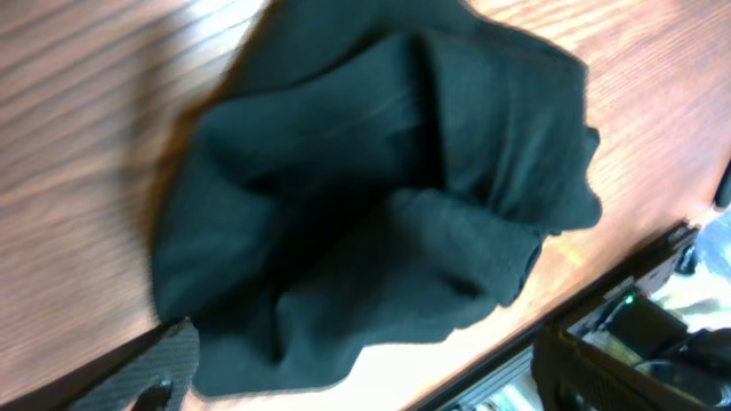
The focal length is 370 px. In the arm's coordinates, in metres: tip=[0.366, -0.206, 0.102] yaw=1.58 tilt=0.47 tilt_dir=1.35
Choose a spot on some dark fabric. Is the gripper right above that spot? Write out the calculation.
Dark fabric: pixel (382, 180)
Where the gripper would land: (267, 172)
Offset right in the picture ≈ 0.057 m
Offset up in the picture ≈ -0.014 m
Picture right, in the arm's axes = (cos(yaw), sin(yaw)) = (cos(1.58), sin(1.58)) = (-0.009, 1.000)
Picture up, in the arm's axes = (-sin(yaw), cos(yaw)) = (-1.000, -0.009)
Move = offset right * picture right + offset up * picture up = 0.057 * (-0.009, 1.000) + (-0.014) * (-1.000, -0.009) = (0.013, 0.057) m
Goal = tip + move = (0.366, -0.206) + (0.013, 0.057) = (0.379, -0.149) m
Distance to move = sqrt(0.013^2 + 0.057^2) = 0.058 m
Lined up (within 0.02 m)? 0.058 >= 0.02, so no
